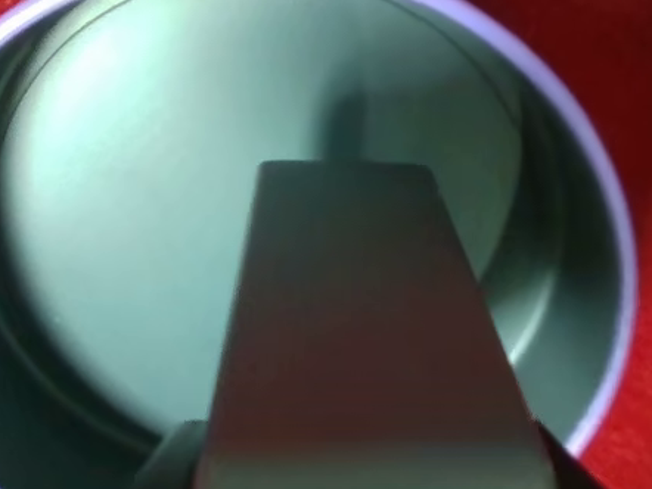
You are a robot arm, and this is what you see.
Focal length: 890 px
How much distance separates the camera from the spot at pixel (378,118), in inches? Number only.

7.7

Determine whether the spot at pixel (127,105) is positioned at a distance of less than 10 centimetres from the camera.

No

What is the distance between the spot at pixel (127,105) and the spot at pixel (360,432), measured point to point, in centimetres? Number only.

12.4

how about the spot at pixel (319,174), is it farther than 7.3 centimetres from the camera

Yes

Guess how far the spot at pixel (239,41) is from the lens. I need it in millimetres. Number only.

187

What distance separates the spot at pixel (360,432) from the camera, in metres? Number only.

0.088

